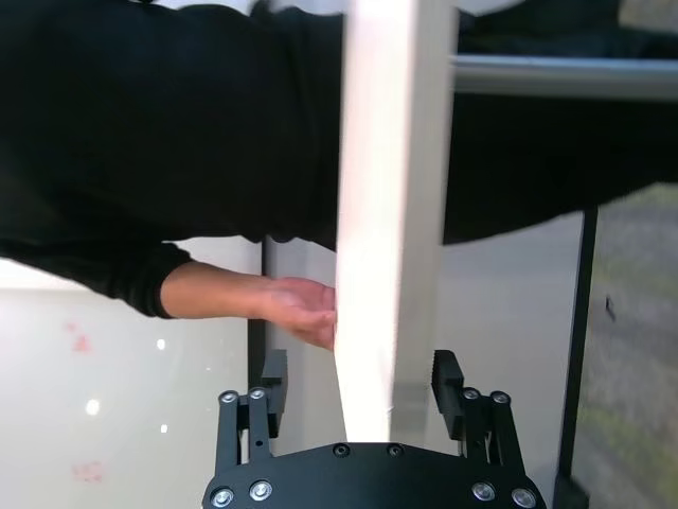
**Which is farther out, the point at column 282, row 223 or the point at column 243, row 244?
Options: the point at column 243, row 244 | the point at column 282, row 223**
the point at column 243, row 244

**Depth to the point at column 584, row 340, please.
Options: 0.86 meters | 1.27 meters**
1.27 meters

**Less than 0.5 meters from the camera: is that where the point at column 186, row 389 is?
Options: No | Yes**
No

**How far does the point at column 156, row 290 lie from the point of view of this shot?
Options: 0.58 meters | 0.27 meters**
0.58 meters

**How far is it from the point at column 156, row 290 over to the point at column 186, row 389?
Options: 0.79 meters | 1.66 meters | 0.38 meters | 3.51 meters**
0.79 meters

**The point at column 596, row 422: less than 2.8 meters from camera?
Options: Yes | No**
Yes

**From the camera's point of view, is the point at column 600, row 255 more than 0.7 meters away?
Options: Yes | No**
Yes

